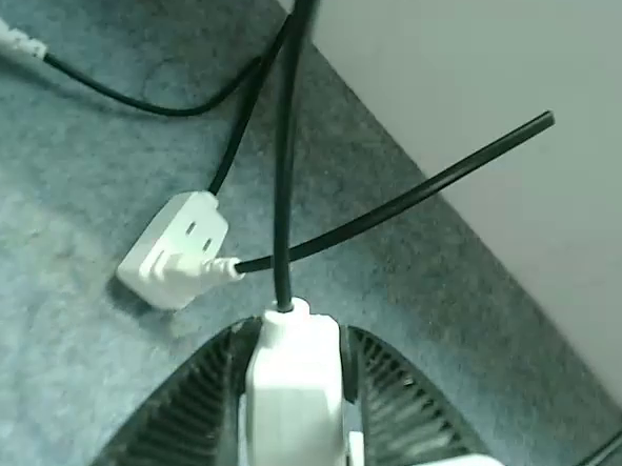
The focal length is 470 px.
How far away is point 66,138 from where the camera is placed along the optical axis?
0.789 ft

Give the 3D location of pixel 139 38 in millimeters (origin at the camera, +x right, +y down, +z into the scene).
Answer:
(-97, -110, 275)

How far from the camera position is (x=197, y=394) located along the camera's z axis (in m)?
0.093

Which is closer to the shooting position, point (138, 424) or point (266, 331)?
point (138, 424)

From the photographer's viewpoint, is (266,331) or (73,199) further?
(73,199)

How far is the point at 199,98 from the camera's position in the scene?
0.288 meters

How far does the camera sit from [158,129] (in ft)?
0.880

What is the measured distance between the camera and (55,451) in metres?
0.203

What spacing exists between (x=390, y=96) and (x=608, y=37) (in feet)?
0.435

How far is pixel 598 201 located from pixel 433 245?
119 millimetres

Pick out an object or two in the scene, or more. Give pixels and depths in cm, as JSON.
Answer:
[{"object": "white outlet socket", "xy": [178, 249], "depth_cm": 23.5}, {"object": "pale wall", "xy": [530, 90], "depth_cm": 28.0}, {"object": "white two-prong plug", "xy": [295, 394], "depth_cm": 9.7}]

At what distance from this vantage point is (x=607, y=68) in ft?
0.824

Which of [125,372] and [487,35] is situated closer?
[125,372]

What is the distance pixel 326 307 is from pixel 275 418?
0.204 m

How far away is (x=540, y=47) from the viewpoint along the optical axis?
0.261 m

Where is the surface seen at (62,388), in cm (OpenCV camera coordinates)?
(-10.8, 6.8, 21.1)

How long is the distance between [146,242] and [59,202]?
0.044 m

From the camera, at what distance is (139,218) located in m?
0.250
